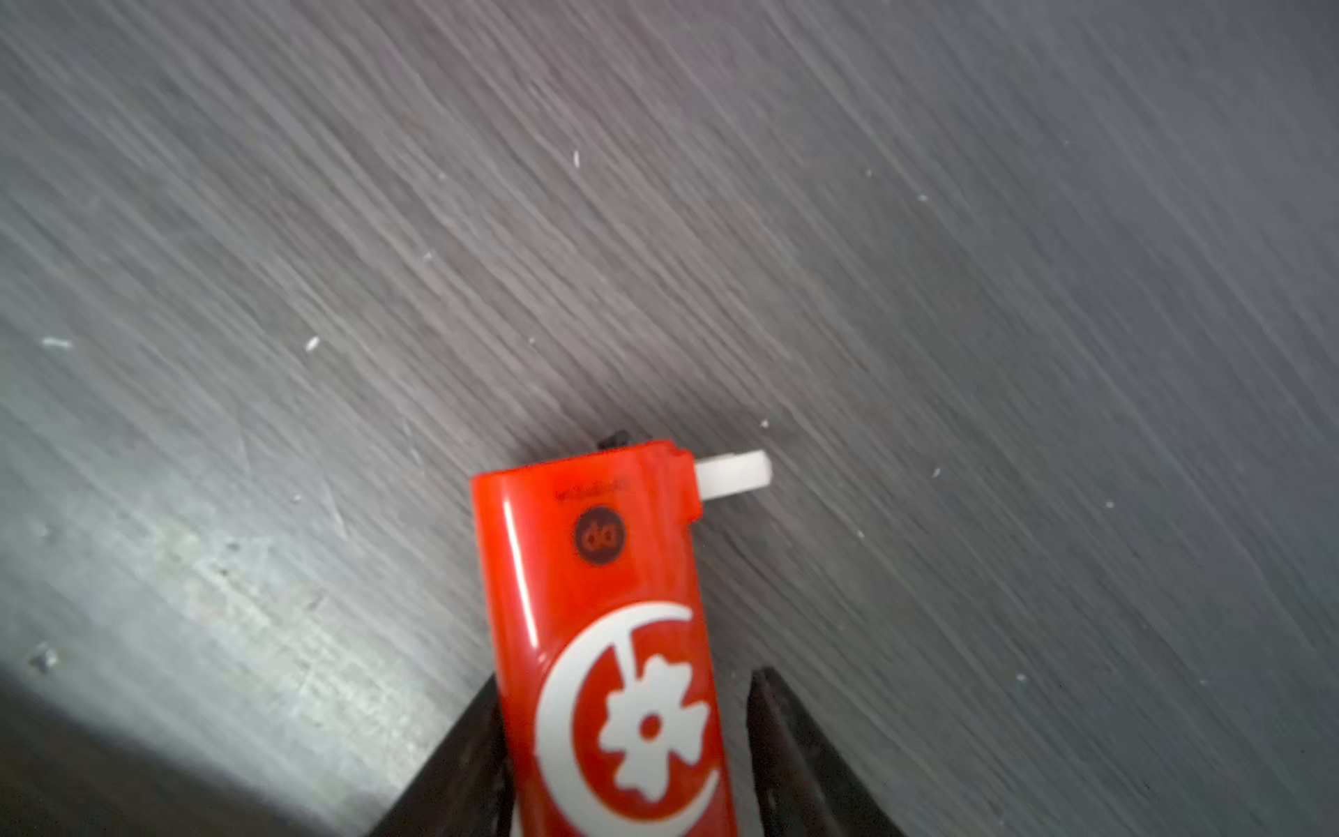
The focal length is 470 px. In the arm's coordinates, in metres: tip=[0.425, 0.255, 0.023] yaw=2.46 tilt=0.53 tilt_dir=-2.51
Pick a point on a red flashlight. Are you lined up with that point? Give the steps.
Red flashlight: pixel (579, 690)
Where the gripper would land: (647, 689)
Error right in the image ≈ -0.014 m
Error up in the image ≈ 0.016 m
Image right, in the arm's axes = (cos(yaw), sin(yaw)) = (cos(2.46), sin(2.46)) = (-0.777, 0.630)
Image up, in the arm's axes = (-sin(yaw), cos(yaw)) = (-0.630, -0.777)
Move = error right * image right + error up * image up = -0.014 * (-0.777, 0.630) + 0.016 * (-0.630, -0.777) = (0.001, -0.021) m
Goal = tip + move = (0.425, 0.255) + (0.001, -0.021) = (0.426, 0.234) m
Length of the move = sqrt(0.001^2 + (-0.021)^2) = 0.021 m
Lined up (within 0.02 m)? 0.021 >= 0.02, so no
